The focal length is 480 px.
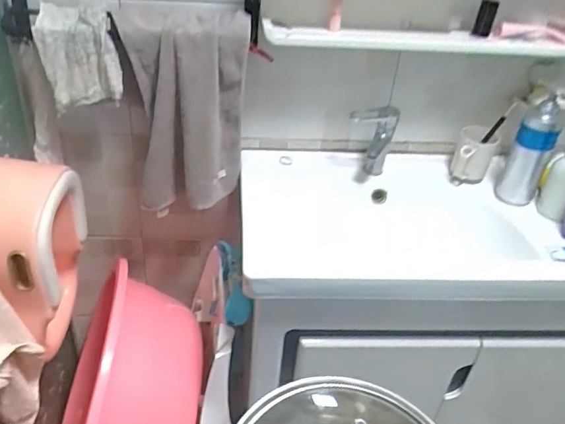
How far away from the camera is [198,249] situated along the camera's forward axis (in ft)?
4.427

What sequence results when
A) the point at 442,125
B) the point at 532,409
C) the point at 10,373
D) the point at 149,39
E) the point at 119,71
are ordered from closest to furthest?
the point at 10,373
the point at 149,39
the point at 119,71
the point at 532,409
the point at 442,125

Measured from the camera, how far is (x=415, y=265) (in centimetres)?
117.7

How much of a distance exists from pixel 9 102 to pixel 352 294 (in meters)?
0.849

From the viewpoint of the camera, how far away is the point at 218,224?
1255 millimetres

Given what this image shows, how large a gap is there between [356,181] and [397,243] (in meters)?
0.180

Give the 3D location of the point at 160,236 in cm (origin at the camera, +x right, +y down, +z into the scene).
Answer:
(-35.0, 7.1, 134.5)

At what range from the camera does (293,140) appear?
1156 millimetres

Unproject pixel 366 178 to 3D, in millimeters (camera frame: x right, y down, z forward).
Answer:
(197, -79, 1145)

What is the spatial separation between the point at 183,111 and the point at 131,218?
456 millimetres

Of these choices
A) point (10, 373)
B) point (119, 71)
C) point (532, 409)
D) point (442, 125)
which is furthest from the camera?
point (442, 125)

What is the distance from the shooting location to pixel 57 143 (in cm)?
113.5

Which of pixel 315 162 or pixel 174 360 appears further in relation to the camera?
pixel 315 162

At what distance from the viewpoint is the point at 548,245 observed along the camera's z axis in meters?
0.963

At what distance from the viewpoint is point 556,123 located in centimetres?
99.0

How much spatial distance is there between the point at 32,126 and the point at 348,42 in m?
0.755

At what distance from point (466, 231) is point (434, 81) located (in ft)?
1.150

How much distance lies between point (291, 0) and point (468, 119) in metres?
0.517

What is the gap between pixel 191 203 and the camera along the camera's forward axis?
1.066 metres

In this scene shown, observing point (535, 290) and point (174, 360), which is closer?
point (535, 290)

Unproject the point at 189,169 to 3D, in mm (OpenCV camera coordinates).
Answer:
(-205, -94, 1047)

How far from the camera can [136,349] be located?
104.2cm

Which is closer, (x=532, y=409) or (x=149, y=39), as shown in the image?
(x=149, y=39)
